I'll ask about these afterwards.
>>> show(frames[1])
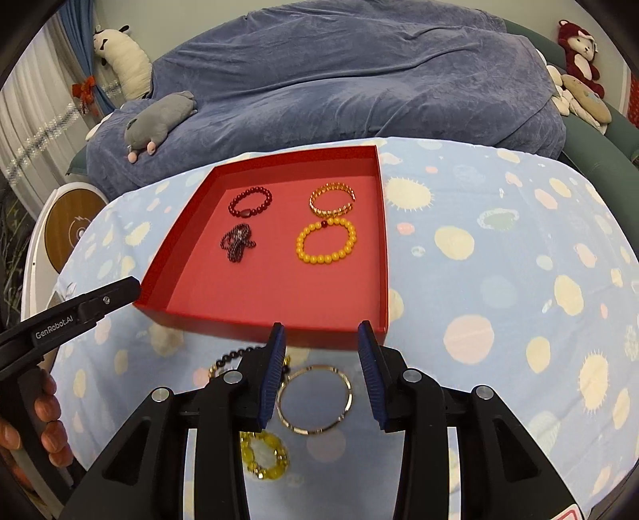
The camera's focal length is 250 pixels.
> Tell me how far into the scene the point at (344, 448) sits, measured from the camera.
Roughly 0.149 metres from the viewpoint.
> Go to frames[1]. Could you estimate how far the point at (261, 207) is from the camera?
Maybe 0.314 metres.
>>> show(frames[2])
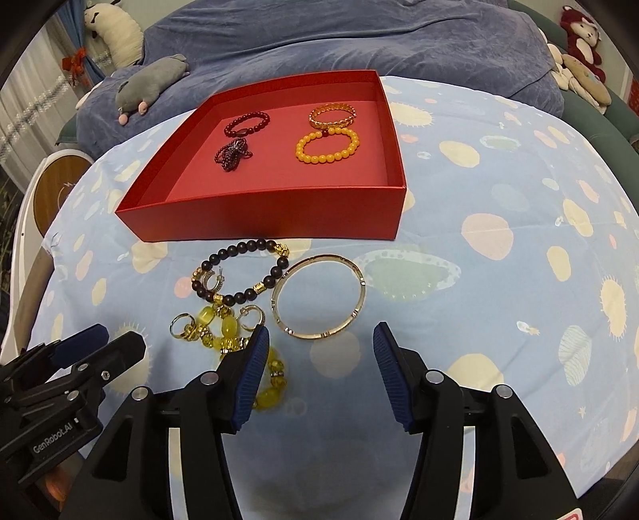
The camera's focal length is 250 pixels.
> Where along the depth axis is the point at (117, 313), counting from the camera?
Roughly 0.174 metres.
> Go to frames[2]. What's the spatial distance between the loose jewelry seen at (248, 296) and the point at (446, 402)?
Close to 0.134 metres.
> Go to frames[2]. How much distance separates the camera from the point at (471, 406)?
0.065 metres or so.
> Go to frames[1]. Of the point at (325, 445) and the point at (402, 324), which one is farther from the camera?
Looks like the point at (402, 324).
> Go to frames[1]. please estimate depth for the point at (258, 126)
The point at (258, 126) sits about 0.735 metres away.
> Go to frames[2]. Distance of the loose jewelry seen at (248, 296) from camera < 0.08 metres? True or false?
false
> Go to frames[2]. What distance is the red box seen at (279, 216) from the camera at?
0.158 metres.
